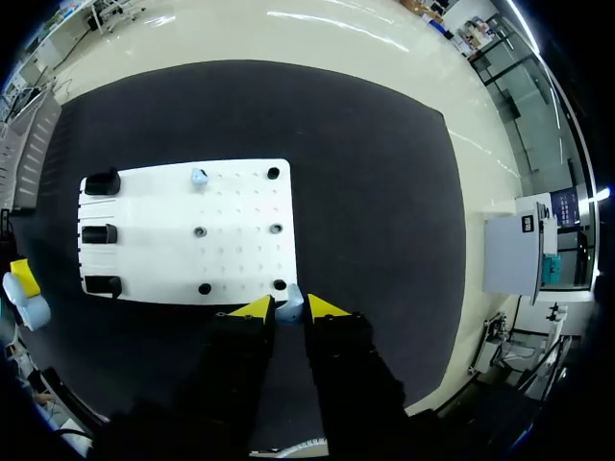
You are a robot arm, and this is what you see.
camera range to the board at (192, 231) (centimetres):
19.6
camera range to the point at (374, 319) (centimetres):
24.2
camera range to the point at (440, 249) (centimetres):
28.5
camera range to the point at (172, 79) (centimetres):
20.5
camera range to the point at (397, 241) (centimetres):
26.1
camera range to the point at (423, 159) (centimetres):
29.3
